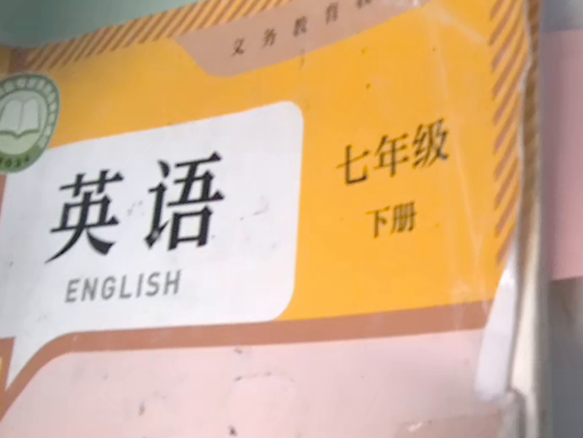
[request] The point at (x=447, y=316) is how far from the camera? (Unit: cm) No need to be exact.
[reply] 11 centimeters.
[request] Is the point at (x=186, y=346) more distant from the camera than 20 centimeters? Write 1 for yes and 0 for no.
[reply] 0
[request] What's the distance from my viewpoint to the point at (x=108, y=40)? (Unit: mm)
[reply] 202 millimeters.
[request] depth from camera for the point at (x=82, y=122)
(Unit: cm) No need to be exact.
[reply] 19 centimeters.
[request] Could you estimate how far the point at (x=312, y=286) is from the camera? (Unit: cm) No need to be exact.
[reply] 13 centimeters.
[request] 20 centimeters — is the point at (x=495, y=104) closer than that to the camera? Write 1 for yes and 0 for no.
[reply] 1
